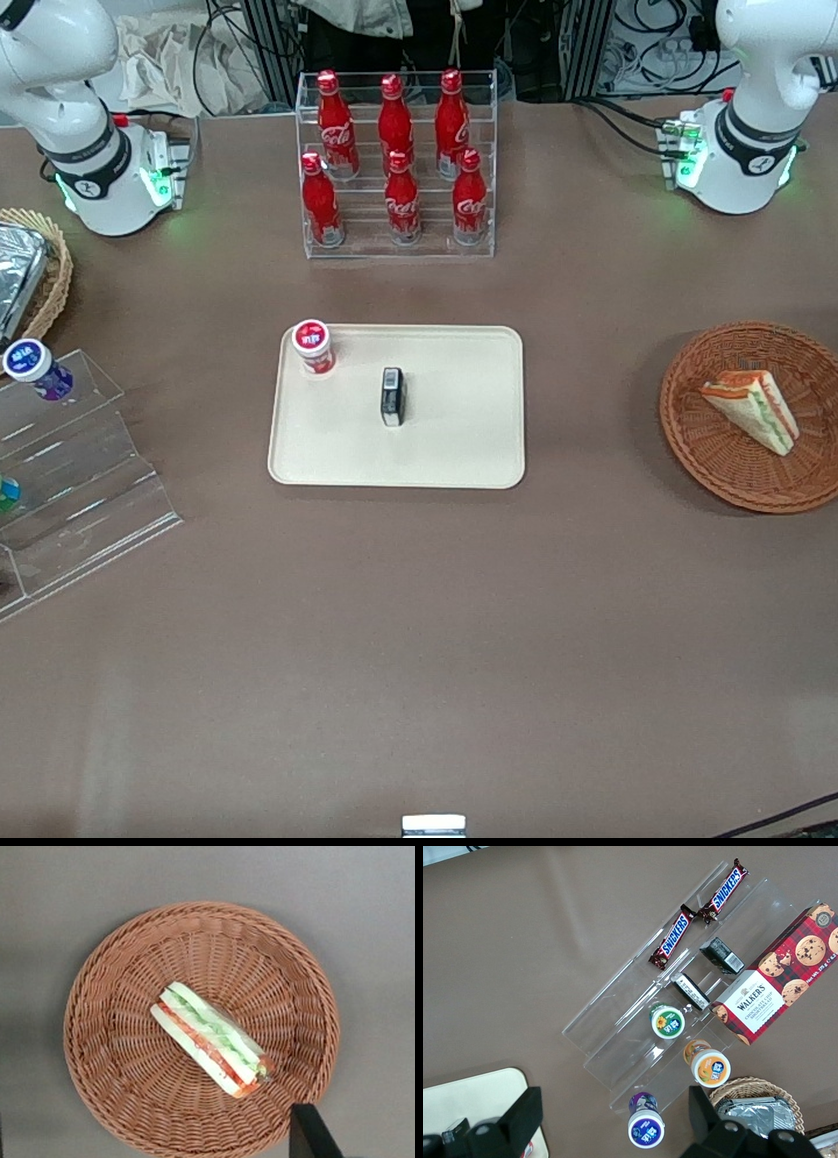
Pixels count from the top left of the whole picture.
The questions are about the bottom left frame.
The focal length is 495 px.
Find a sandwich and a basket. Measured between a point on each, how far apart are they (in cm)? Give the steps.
Sandwich: pixel (212, 1040), depth ~ 48.8 cm
Basket: pixel (111, 1069), depth ~ 56.7 cm
Offset across the image ~ 12.5 cm
Depth offset = 56.7 - 48.8 = 7.9 cm
Distance = sqrt(offset across the image**2 + depth offset**2) = sqrt(12.5**2 + 7.9**2) = 14.8 cm
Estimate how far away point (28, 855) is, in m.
0.541
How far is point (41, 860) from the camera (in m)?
0.543
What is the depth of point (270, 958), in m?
0.554
